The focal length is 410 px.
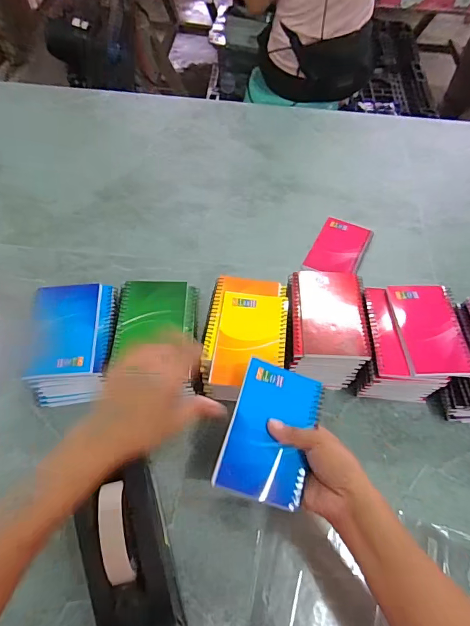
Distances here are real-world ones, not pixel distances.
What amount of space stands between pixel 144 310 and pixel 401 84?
2.300 m

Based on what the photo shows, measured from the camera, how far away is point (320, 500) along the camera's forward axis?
1.188 ft

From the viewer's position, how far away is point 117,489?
14.94 inches

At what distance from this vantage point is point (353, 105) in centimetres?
212.7

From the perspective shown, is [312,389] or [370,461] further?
[370,461]

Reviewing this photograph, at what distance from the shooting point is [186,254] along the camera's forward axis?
701 mm

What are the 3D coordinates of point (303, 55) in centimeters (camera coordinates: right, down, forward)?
(22.2, -82.9, 138.4)

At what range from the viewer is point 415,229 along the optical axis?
0.766 m

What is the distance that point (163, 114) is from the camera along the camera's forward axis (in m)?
0.963

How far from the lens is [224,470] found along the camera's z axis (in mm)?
382

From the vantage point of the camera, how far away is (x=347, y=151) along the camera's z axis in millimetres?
900

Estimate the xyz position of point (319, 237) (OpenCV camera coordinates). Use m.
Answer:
(0.148, -0.131, 0.726)

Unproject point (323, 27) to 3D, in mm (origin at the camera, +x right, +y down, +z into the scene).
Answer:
(265, -851, 1284)

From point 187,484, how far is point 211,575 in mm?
100

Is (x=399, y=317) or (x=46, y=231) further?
(x=46, y=231)

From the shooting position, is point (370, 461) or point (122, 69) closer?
point (370, 461)

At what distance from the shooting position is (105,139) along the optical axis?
0.910m

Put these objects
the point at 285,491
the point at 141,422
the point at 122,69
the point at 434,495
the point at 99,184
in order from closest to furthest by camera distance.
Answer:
the point at 141,422, the point at 285,491, the point at 434,495, the point at 99,184, the point at 122,69

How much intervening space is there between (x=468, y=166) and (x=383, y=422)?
74.7cm

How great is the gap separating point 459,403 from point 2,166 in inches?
35.37

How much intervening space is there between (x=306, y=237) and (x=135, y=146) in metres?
0.428

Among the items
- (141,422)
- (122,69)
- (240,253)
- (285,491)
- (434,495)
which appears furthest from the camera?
(122,69)

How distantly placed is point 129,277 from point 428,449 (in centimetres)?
49.9
